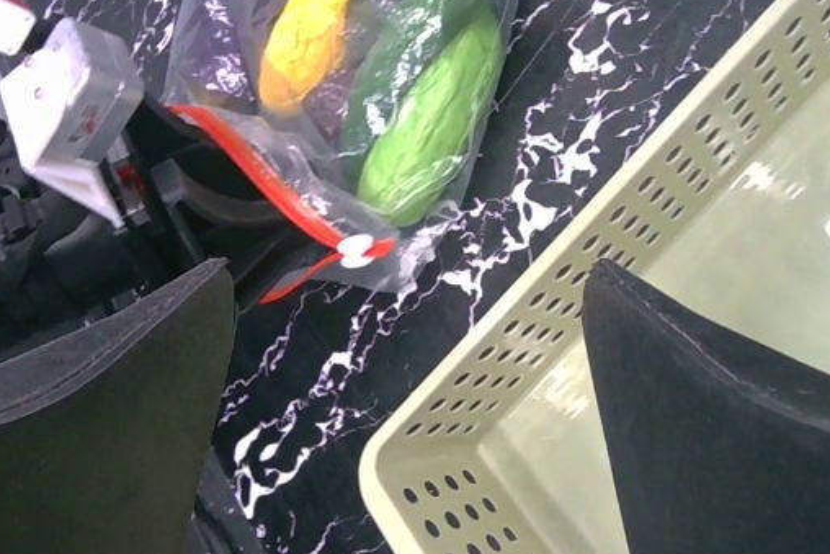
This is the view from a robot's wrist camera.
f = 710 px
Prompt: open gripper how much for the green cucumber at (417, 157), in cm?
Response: 3.7 cm

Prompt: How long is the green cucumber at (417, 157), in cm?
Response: 11.0 cm

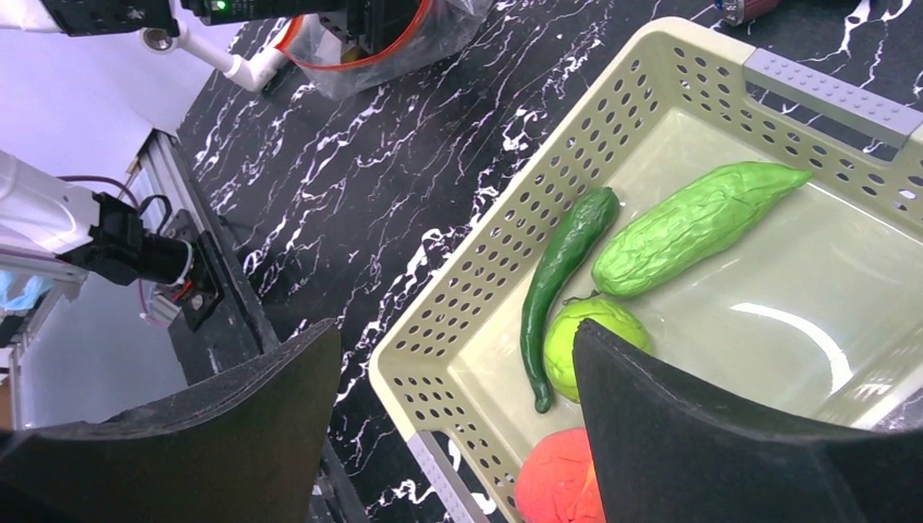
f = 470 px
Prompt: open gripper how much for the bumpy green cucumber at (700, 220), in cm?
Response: 4.3 cm

